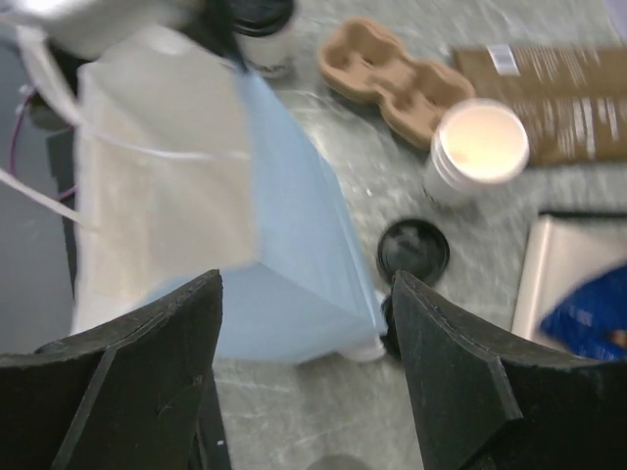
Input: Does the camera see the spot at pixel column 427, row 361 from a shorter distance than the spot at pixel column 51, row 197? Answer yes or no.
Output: Yes.
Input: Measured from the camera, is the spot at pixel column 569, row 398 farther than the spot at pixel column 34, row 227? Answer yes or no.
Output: No.
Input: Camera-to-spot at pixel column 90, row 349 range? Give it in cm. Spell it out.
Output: Eight centimetres.
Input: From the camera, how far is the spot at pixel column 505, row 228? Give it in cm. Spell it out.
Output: Fifty-two centimetres.
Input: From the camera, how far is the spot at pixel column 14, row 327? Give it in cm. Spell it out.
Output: Forty-nine centimetres.
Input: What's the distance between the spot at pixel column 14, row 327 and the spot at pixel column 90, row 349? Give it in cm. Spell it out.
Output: Fifty-five centimetres.
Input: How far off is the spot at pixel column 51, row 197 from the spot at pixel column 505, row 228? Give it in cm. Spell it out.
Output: Sixty-three centimetres.
